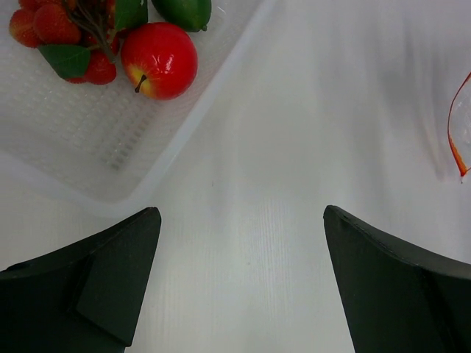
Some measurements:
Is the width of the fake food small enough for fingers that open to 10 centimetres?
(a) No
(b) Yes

(b)

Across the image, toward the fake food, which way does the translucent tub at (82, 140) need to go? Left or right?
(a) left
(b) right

(b)

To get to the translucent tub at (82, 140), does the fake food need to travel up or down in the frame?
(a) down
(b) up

(a)

